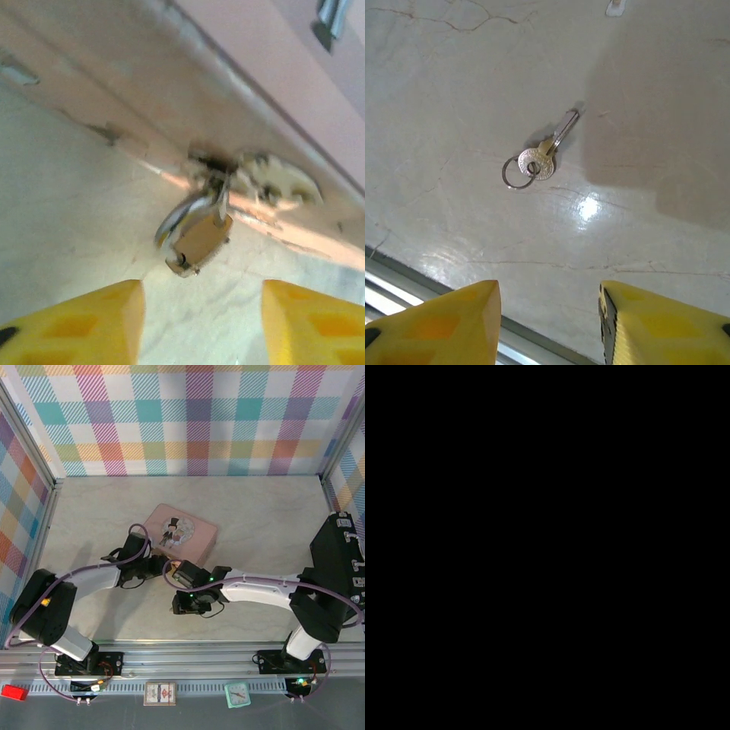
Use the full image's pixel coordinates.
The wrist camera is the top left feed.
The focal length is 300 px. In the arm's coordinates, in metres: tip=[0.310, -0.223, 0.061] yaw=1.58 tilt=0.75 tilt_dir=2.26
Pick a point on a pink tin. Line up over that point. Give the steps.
Pink tin: at (326, 91)
Going straight down, the gripper lands at: (144, 265)
Gap right in the image ~ -0.008 m (as if seen from straight overhead; perspective puts the point's pixel right of the landing spot)
Gap up in the image ~ 0.051 m
Image right, in the arm's axes = (cos(yaw), sin(yaw)) = (cos(1.58), sin(1.58)) = (-0.009, 1.000)
Image up, in the arm's axes = (-sin(yaw), cos(yaw)) = (-1.000, -0.009)
Move = gap right * image right + gap up * image up = -0.008 * (-0.009, 1.000) + 0.051 * (-1.000, -0.009) = (-0.051, -0.008) m
New position = tip + move = (0.310, -0.223) + (-0.051, -0.008) = (0.259, -0.231) m
Distance to move = sqrt((-0.051)**2 + (-0.008)**2) = 0.052 m
Already lined up (within 0.02 m)? 0.052 >= 0.02, so no
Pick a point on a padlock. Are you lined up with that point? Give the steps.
Padlock: at (199, 242)
Going straight down, the gripper lands at: (144, 265)
Gap right in the image ~ 0.010 m
Gap up in the image ~ 0.013 m
Image right, in the arm's axes = (cos(yaw), sin(yaw)) = (cos(1.58), sin(1.58)) = (-0.009, 1.000)
Image up, in the arm's axes = (-sin(yaw), cos(yaw)) = (-1.000, -0.009)
Move = gap right * image right + gap up * image up = 0.010 * (-0.009, 1.000) + 0.013 * (-1.000, -0.009) = (-0.013, 0.010) m
New position = tip + move = (0.310, -0.223) + (-0.013, 0.010) = (0.297, -0.213) m
Distance to move = sqrt((-0.013)**2 + 0.010**2) = 0.016 m
Lined up (within 0.02 m)? 0.016 < 0.02, so yes
